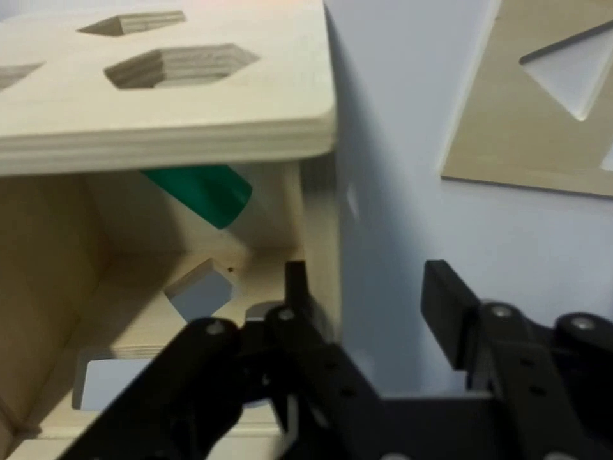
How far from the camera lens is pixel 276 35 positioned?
5.72 inches

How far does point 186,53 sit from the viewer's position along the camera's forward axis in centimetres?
13.9

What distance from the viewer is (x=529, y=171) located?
9.91 inches

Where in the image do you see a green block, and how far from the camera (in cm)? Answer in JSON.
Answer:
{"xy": [210, 191], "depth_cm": 23.2}

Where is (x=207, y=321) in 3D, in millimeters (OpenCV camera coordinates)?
(-25, 23, 117)

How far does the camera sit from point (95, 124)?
0.306 ft

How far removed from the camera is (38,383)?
0.205 metres

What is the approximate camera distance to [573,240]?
0.280 m

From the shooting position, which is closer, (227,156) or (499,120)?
(227,156)

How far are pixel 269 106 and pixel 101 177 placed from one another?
0.188m

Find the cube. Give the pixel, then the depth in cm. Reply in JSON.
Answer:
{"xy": [232, 131], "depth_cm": 9.1}

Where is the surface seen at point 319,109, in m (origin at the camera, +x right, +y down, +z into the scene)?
(0.003, -0.024, 0.092)

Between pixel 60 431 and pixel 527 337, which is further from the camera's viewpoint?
pixel 60 431

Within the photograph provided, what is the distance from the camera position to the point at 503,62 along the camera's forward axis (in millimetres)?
219

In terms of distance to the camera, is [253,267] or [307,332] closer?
[307,332]

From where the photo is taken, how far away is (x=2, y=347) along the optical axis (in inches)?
7.31

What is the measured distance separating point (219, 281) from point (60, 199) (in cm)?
9.2

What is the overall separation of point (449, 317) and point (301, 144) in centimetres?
8.1

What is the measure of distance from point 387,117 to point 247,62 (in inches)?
4.70
